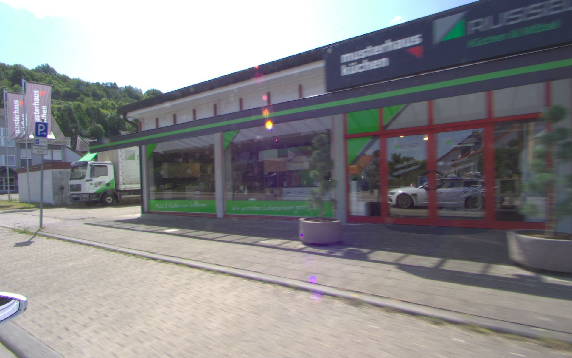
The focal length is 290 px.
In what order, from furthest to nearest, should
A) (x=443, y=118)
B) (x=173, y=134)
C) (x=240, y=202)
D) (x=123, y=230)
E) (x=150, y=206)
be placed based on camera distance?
(x=150, y=206) > (x=240, y=202) > (x=173, y=134) > (x=123, y=230) > (x=443, y=118)

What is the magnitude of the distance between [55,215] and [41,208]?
16.9 ft

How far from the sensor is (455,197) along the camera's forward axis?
10415mm

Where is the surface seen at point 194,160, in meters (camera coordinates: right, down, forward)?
(-4.59, -1.14, 14.56)

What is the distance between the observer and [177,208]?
1168 centimetres

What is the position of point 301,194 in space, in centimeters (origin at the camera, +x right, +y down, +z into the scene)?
(56, 33, 1049)

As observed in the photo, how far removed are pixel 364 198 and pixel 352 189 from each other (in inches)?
63.1

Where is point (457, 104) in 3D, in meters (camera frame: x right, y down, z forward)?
(3.77, -1.69, 6.45)

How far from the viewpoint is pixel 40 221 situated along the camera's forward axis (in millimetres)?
10239

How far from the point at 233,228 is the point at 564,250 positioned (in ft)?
21.3

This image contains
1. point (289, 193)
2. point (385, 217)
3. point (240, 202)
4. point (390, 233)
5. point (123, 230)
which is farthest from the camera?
point (289, 193)

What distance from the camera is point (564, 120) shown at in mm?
3911

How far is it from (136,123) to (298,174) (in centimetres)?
734

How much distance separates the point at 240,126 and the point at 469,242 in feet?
17.4

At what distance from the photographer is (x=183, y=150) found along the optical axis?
1284cm

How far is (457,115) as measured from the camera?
21.1 feet

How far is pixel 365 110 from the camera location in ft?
17.7

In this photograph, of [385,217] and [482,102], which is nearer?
[482,102]

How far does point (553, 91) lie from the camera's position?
559 cm

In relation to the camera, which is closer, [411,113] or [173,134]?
[411,113]

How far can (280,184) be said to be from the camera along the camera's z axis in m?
11.6

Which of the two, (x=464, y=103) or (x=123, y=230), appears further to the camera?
(x=123, y=230)

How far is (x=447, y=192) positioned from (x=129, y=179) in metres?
17.2
